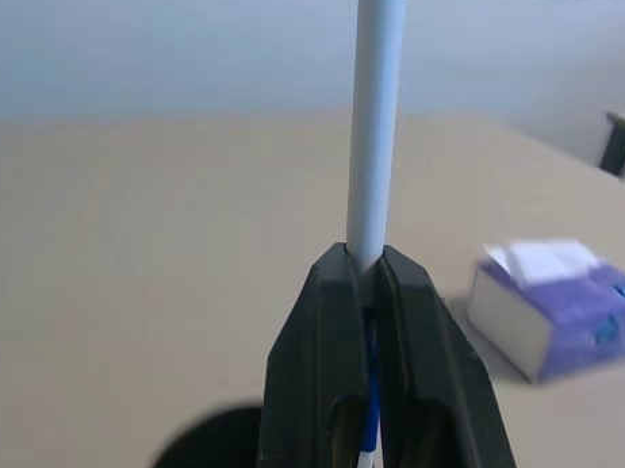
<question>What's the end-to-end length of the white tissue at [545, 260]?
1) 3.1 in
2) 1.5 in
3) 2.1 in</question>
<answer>1) 3.1 in</answer>
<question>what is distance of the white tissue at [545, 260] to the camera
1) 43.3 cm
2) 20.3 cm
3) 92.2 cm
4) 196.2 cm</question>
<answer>1) 43.3 cm</answer>
